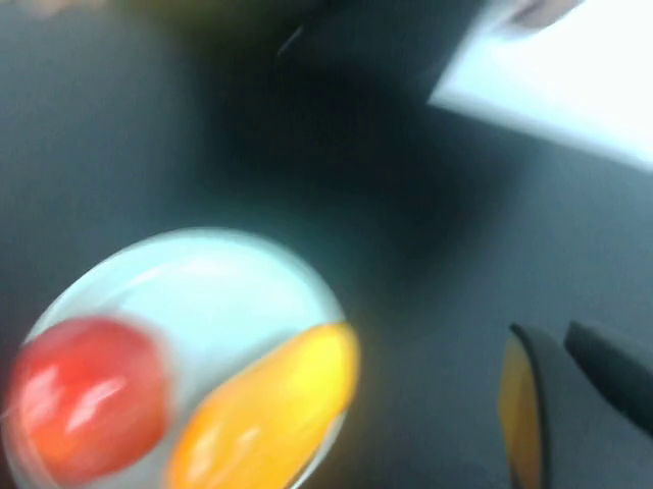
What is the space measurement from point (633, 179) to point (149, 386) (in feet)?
1.388

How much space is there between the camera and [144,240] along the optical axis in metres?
0.428

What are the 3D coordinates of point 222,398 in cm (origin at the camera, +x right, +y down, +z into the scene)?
(-5.1, 7.1, 31.3)

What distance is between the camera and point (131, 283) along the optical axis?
40.3cm

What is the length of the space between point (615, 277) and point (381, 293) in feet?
0.588

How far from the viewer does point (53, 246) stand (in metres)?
0.419

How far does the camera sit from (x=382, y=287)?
1.413 feet

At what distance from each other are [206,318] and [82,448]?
125 mm

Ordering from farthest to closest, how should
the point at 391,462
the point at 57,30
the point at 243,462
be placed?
the point at 57,30 → the point at 391,462 → the point at 243,462

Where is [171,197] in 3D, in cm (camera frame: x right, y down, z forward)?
(-11.2, -4.5, 45.4)

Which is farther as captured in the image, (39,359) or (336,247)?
(336,247)

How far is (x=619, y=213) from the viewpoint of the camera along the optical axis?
1.632 feet

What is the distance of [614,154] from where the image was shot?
0.534 metres

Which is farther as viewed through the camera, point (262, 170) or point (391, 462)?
point (262, 170)

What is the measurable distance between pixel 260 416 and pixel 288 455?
0.025 meters

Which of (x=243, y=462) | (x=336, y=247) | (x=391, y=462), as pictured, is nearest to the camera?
(x=243, y=462)

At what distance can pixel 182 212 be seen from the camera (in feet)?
1.467

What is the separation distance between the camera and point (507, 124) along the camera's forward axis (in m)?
0.540

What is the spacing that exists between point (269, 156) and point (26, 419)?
0.269m

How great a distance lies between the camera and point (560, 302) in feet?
1.453

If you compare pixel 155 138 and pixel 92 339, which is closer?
pixel 92 339

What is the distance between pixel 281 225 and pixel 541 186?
0.216 m

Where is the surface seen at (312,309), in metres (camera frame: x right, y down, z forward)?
(-0.008, 0.034, 0.408)
